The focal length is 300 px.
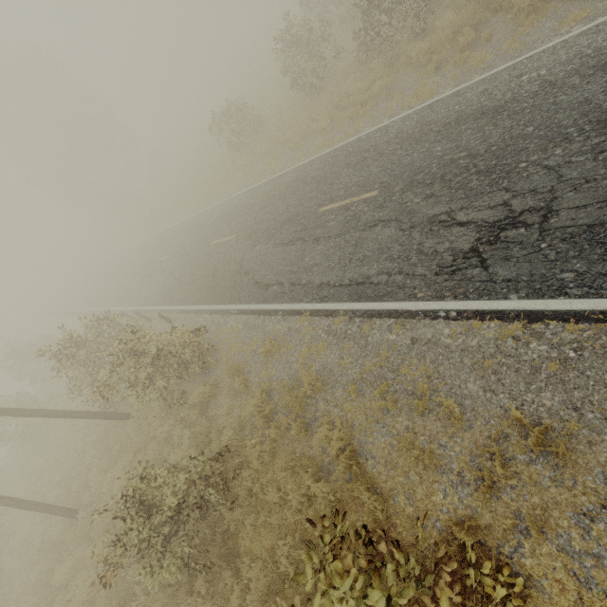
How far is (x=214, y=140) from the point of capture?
28156mm

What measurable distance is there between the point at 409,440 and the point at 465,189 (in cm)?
543

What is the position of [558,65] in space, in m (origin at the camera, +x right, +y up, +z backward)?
(5.76, 5.37, -6.86)

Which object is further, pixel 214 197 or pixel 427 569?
pixel 214 197

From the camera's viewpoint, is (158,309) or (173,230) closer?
(158,309)

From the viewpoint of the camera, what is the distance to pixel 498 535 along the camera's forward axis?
398 cm

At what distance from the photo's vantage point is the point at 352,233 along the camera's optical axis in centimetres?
854

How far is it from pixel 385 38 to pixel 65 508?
22.5 m

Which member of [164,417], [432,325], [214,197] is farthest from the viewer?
[214,197]

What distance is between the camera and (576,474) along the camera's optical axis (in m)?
3.79

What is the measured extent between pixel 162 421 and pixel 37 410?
13.2ft

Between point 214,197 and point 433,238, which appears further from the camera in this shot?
point 214,197

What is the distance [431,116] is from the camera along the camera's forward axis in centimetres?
900

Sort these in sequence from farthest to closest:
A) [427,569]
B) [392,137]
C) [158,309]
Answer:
[158,309]
[392,137]
[427,569]

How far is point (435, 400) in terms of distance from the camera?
16.6 ft

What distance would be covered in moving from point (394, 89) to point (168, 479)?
1460cm

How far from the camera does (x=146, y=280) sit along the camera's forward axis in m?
20.0

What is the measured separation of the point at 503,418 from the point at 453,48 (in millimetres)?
11634
